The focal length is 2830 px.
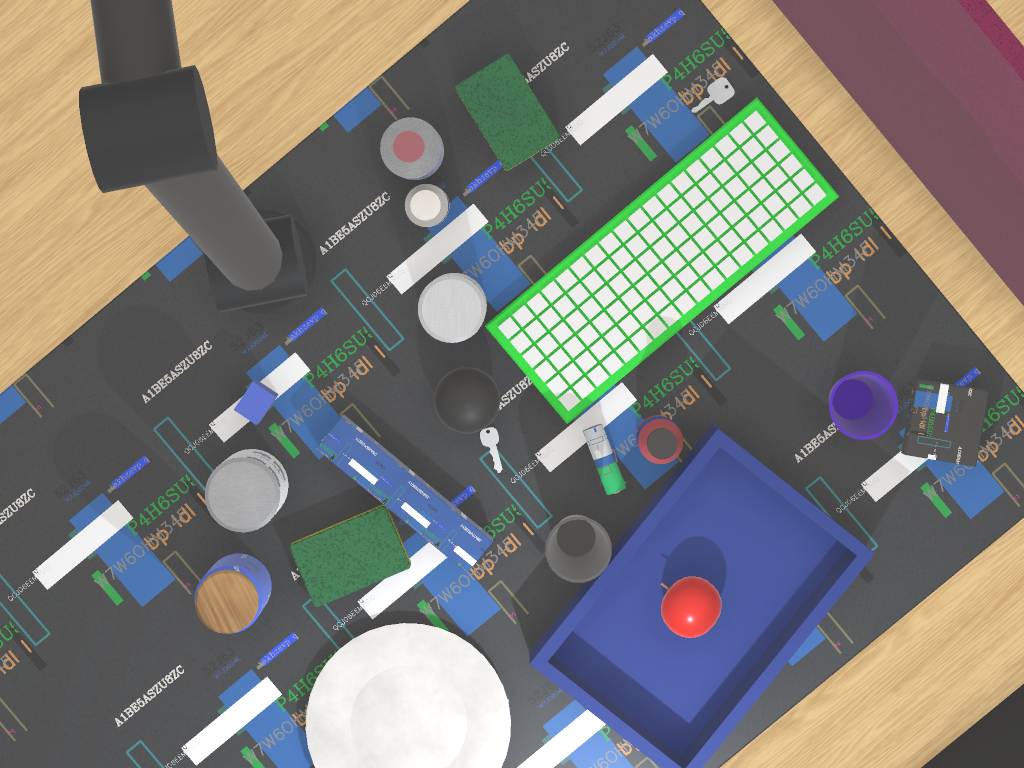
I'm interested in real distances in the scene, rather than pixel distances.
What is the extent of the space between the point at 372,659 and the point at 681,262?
1.678 ft

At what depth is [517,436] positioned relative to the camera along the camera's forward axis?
2.882 metres

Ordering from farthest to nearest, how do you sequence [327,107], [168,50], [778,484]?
[327,107]
[778,484]
[168,50]

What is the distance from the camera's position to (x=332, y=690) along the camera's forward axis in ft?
9.464

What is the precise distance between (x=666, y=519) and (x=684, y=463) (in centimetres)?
6.8

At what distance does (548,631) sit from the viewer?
9.425 ft

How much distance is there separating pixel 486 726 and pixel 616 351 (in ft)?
1.329

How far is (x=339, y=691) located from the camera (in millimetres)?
2886

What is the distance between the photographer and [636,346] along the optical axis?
9.391ft

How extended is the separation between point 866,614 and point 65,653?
820mm

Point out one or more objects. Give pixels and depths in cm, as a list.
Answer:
- sponge (507, 112): 283.2 cm
- can (452, 307): 275.2 cm

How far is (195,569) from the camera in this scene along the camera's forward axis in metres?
2.890

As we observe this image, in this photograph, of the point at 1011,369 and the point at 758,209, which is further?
the point at 1011,369

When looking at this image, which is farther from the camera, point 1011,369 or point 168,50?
point 1011,369

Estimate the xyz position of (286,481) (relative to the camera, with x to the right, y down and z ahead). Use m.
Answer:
(-0.228, 0.099, 2.862)

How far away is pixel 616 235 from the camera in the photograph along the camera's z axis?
2.856 m

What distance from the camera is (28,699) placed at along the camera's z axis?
9.507 feet

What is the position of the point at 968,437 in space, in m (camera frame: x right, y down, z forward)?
(0.460, 0.054, 2.852)
